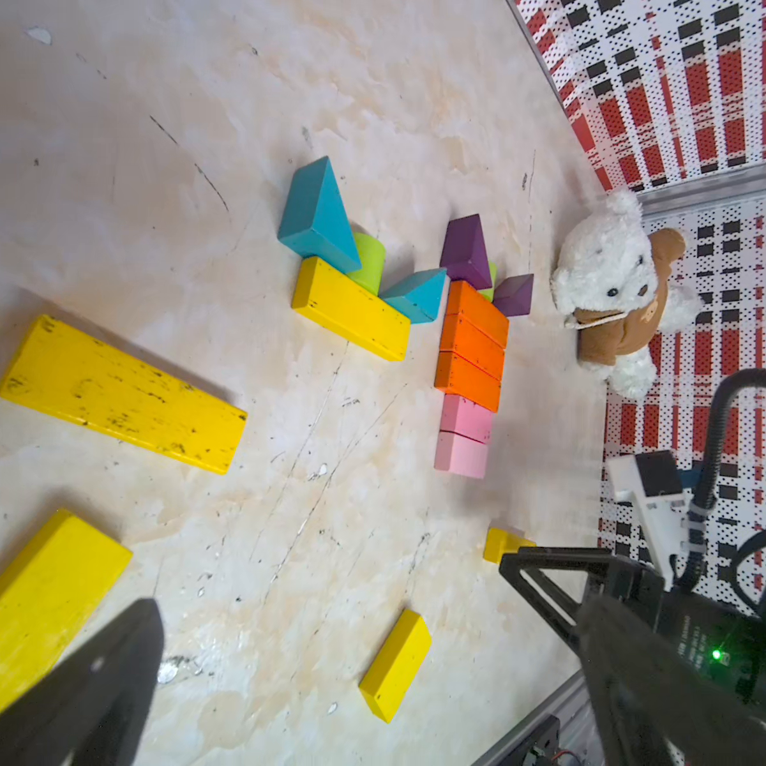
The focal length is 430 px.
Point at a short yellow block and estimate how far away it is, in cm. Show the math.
Location: (327, 299)
Endpoints: (339, 334), (365, 289)
Size in pixels = sqrt((365 - 339)^2 + (334 - 289)^2) = 52 px
True size ≈ 3.2 cm
Depth = focal length * true size / size in pixels = 430 * 3.2 / 52 = 26.5 cm
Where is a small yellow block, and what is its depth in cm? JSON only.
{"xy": [399, 658], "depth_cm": 30.0}
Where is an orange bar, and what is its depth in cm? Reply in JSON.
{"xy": [459, 378], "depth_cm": 35.4}
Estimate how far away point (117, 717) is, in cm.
8.3
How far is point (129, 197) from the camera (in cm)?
18.4
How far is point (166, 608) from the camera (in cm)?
19.7
